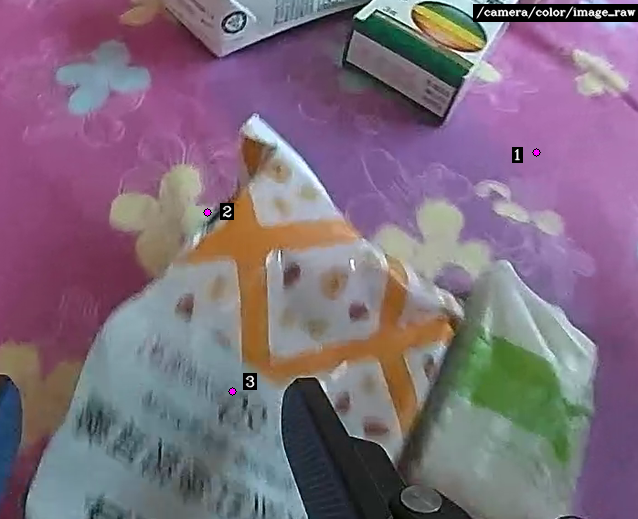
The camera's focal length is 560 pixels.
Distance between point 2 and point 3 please Approximately 7.2 cm.
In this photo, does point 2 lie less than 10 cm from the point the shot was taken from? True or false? False.
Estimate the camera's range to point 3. Depth: 13.0 cm.
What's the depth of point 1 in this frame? 23.1 cm.
